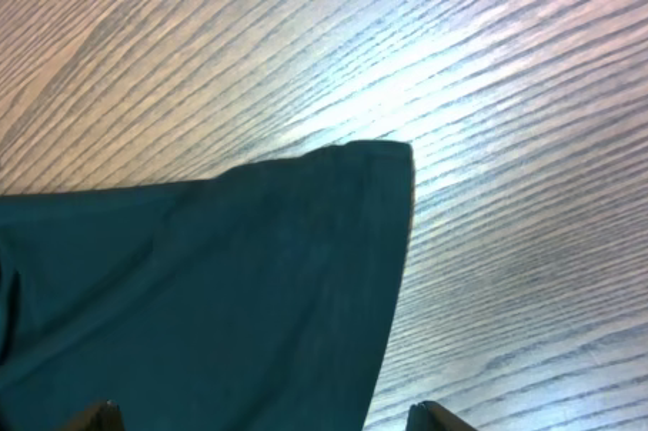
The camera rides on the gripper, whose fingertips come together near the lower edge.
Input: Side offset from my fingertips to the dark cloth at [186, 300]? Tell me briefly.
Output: 5 cm left.
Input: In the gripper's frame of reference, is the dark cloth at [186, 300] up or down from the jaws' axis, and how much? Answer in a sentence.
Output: It's 9 cm down.
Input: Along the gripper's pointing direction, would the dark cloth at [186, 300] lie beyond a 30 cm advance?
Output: No.
